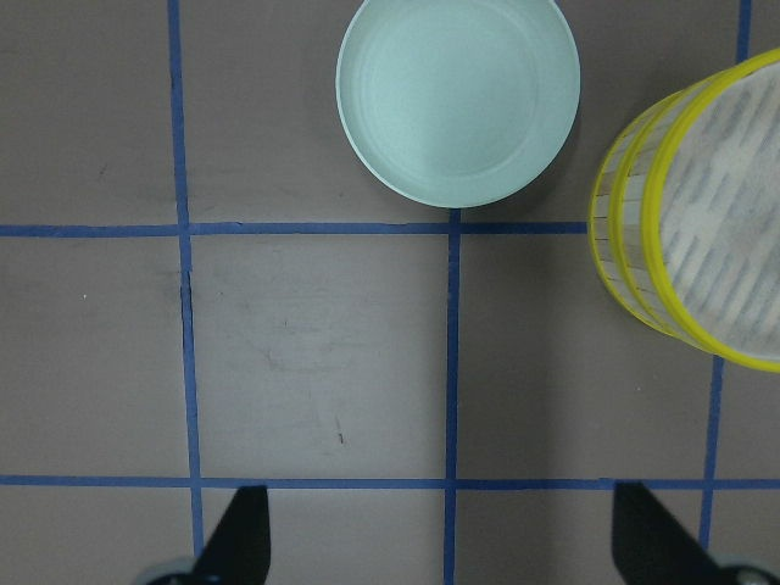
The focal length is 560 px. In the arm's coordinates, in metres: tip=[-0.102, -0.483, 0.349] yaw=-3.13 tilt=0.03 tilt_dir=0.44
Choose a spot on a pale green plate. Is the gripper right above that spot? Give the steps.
Pale green plate: pixel (458, 90)
Where the gripper would land: (416, 312)
Error right in the picture ~ 0.036 m
Error up in the picture ~ 0.192 m
Picture right, in the arm's axes = (cos(yaw), sin(yaw)) = (cos(-3.13), sin(-3.13)) = (-1.000, -0.012)
Picture up, in the arm's axes = (-sin(yaw), cos(yaw)) = (0.012, -1.000)
Move = error right * picture right + error up * picture up = 0.036 * (-1.000, -0.012) + 0.192 * (0.012, -1.000) = (-0.034, -0.192) m
New position = tip + move = (-0.102, -0.483) + (-0.034, -0.192) = (-0.136, -0.675) m
Distance to move = sqrt((-0.034)**2 + (-0.192)**2) = 0.195 m
Lined up (within 0.02 m)? 0.195 >= 0.02, so no
